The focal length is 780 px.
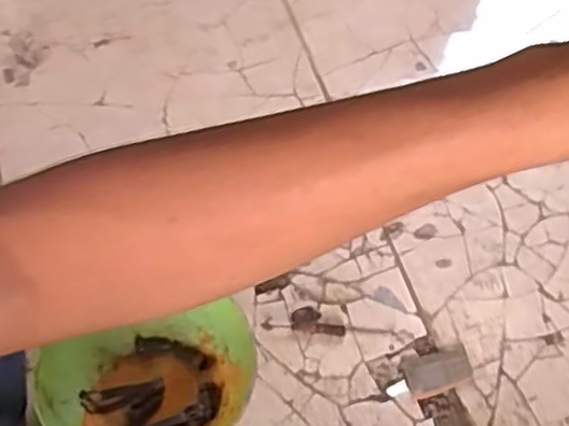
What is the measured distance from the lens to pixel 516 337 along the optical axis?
75.2 cm

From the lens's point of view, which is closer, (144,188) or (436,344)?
(144,188)

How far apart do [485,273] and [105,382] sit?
39.1 centimetres

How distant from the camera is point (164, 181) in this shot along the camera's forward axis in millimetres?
312

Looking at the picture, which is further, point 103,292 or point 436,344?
point 436,344

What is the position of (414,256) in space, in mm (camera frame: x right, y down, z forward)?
(136, 46, 805)

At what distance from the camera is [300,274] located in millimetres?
798

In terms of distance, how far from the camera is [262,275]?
34.1cm

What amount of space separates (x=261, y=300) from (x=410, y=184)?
48.6 centimetres

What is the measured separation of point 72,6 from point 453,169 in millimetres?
807

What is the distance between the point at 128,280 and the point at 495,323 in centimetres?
52.4

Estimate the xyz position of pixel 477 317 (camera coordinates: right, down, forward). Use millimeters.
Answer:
(193, 104, 763)

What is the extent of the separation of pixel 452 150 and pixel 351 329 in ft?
1.576

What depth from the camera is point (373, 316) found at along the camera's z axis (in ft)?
2.523

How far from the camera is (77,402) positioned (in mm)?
706

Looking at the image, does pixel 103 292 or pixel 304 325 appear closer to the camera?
pixel 103 292

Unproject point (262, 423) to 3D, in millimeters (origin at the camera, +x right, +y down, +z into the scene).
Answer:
(-20, 194, 714)

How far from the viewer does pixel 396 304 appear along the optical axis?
2.548 feet

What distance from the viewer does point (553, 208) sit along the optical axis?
834mm

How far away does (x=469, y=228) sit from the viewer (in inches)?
32.18

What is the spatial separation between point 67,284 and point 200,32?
2.305 ft
